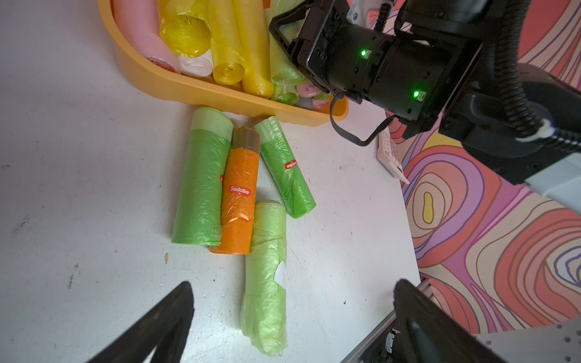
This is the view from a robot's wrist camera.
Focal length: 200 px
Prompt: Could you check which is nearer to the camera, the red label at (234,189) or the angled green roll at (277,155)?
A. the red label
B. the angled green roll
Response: A.

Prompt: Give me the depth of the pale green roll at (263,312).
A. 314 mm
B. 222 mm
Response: B.

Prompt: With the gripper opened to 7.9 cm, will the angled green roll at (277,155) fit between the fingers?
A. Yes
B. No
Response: A.

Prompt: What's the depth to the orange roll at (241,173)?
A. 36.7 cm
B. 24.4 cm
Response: B.

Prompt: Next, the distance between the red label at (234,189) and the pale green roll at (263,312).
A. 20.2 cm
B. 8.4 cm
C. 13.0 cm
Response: C.

